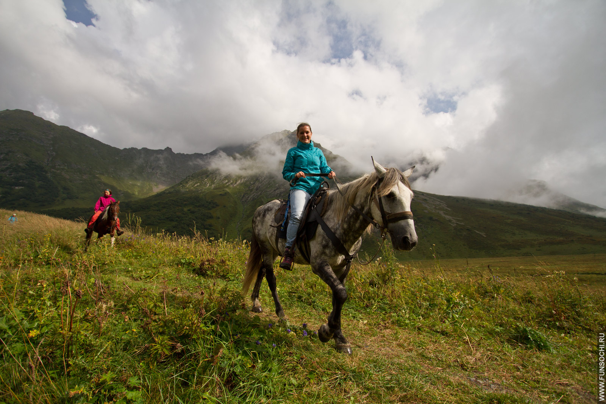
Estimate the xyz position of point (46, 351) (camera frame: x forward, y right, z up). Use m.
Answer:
(2.40, -2.51, -1.46)

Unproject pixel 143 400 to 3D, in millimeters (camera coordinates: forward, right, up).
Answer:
(2160, -1402, -1747)

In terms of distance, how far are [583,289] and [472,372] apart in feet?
15.9

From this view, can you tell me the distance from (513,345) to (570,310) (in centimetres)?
230

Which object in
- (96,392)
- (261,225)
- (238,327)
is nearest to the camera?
(96,392)

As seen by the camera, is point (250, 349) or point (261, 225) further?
point (261, 225)

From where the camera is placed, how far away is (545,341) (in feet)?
13.9

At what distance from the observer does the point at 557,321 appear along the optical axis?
520 cm

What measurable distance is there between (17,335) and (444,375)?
196 inches

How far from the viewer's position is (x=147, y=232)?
12680mm

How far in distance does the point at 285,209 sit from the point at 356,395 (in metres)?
3.24

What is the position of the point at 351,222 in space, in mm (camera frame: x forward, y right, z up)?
(4047, 796, -344)

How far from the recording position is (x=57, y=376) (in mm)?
2178

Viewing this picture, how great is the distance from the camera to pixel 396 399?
278 cm

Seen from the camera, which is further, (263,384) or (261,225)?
(261,225)

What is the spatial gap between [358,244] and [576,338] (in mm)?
4458

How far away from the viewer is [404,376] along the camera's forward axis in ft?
10.3

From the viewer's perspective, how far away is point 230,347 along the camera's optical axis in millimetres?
3090

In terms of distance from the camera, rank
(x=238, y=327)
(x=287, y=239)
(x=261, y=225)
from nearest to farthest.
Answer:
(x=238, y=327), (x=287, y=239), (x=261, y=225)

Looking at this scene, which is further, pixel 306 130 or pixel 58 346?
pixel 306 130

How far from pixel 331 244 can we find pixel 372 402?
2.04 m

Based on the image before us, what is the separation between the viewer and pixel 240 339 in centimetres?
329

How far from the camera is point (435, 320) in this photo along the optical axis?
205 inches
